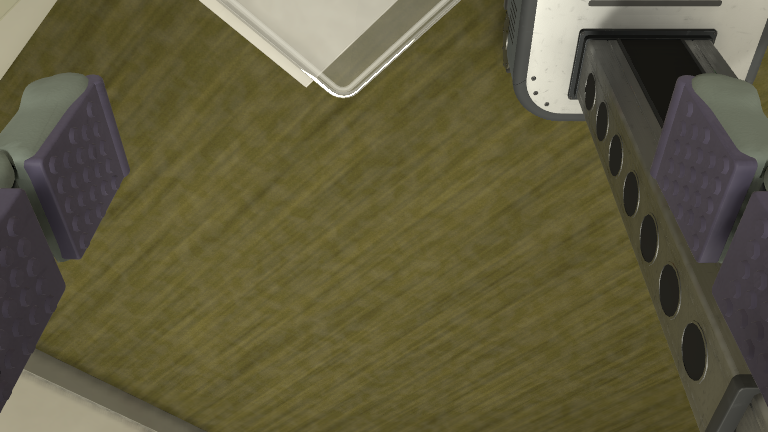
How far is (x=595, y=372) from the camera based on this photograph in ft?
7.02

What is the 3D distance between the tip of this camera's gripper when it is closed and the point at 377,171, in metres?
1.52

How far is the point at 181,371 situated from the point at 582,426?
1.31 meters

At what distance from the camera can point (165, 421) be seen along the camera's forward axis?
228.6cm

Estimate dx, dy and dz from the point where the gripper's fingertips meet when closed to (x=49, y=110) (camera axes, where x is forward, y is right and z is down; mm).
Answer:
(-18, -58, 0)

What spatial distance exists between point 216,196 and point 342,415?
0.96 m

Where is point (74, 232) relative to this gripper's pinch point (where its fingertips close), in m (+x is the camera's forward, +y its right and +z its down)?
(-0.016, -0.055, 0.021)

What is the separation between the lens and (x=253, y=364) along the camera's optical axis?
213.9 cm

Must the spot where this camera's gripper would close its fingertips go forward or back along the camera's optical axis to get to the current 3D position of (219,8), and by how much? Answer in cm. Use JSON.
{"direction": "forward", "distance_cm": 46.6}

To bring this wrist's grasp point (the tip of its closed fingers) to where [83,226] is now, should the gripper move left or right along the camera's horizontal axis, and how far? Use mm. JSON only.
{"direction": "left", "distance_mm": 54}

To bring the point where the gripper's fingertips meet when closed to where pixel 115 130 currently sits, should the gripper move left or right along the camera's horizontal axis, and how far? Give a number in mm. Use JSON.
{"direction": "left", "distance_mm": 53}

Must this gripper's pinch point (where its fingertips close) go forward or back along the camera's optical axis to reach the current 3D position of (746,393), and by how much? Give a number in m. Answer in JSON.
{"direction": "forward", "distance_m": 0.493}

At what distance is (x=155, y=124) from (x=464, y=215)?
0.76 m

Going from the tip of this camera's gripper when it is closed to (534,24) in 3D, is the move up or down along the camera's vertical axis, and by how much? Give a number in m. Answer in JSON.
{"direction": "up", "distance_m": 0.292}

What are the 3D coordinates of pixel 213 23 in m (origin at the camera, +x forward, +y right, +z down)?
(1.418, -0.343, -0.387)

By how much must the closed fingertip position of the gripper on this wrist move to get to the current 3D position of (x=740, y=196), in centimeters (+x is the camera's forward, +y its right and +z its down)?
(-2.6, 5.6, 1.5)

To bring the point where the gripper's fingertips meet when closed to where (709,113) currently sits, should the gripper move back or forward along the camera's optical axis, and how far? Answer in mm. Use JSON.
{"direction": "back", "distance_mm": 19}

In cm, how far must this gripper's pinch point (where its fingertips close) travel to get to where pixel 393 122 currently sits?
143.9

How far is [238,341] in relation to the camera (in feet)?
6.79

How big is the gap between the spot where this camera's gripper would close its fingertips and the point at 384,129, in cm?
145.0
